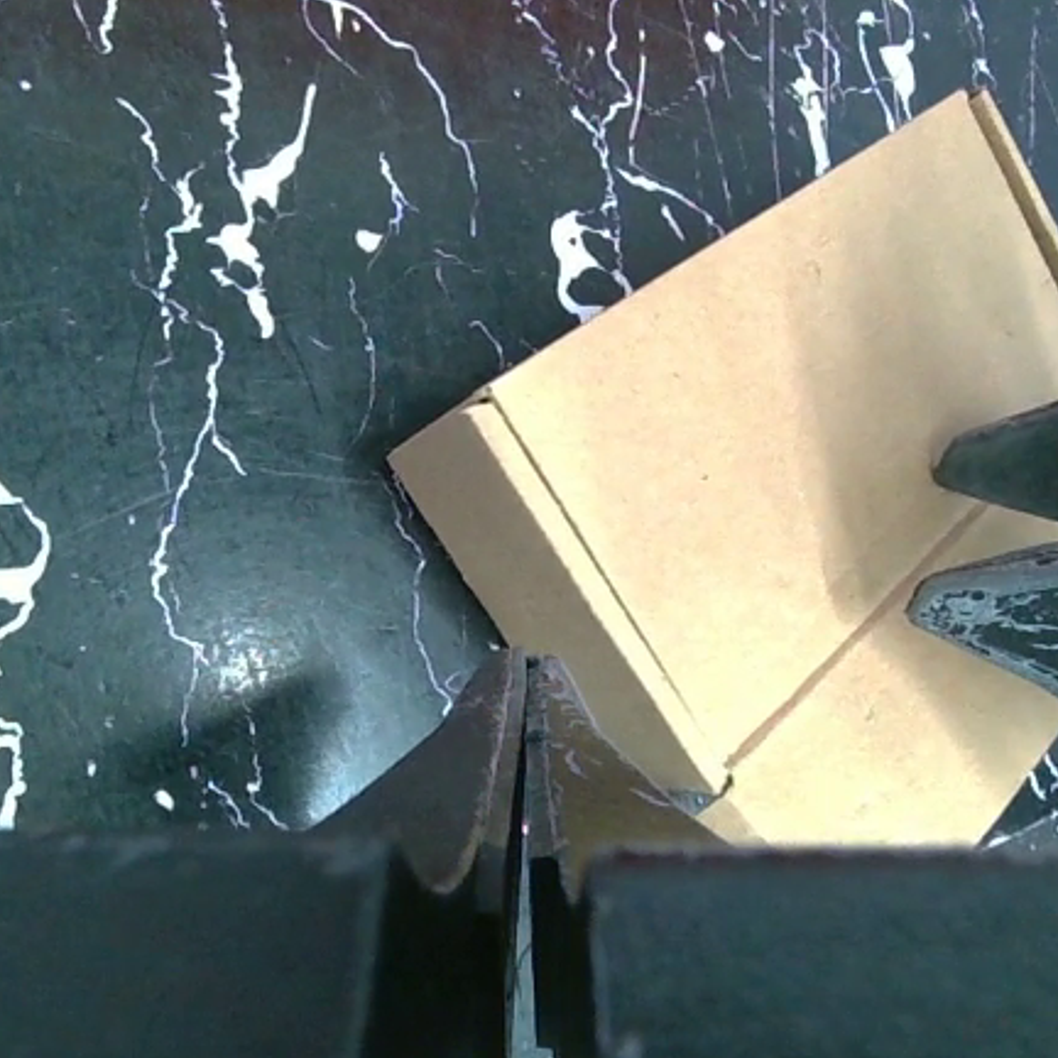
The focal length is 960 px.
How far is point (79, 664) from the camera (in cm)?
18.6
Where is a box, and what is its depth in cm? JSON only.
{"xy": [686, 503], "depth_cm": 19.4}
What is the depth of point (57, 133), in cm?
19.8
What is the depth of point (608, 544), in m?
0.18
